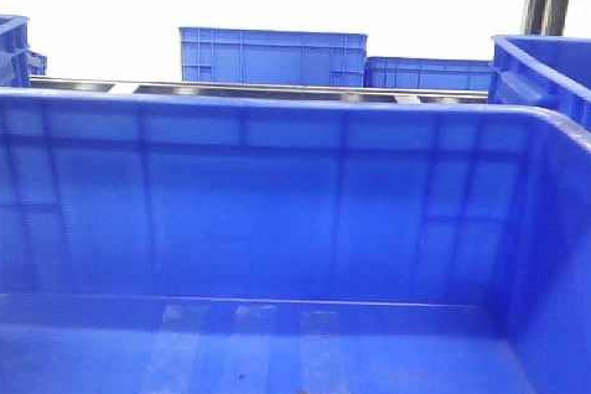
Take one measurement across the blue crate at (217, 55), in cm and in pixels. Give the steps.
Actual size ≈ 33.9 cm
Opposite edges: (183, 54), (365, 61)
Apparent size = √((365 − 183)² + (61 − 54)²) = 182 px
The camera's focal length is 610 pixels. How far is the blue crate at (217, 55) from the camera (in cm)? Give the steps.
Depth = focal length × actual size ÷ apparent size = 610 × 33.9 ÷ 182 = 113.6 cm
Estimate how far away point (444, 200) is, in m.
0.423
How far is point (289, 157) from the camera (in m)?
0.407
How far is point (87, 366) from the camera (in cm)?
39.4
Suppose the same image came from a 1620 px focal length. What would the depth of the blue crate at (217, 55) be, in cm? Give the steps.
Depth = focal length × actual size ÷ apparent size = 1620 × 33.9 ÷ 182 = 301.7 cm
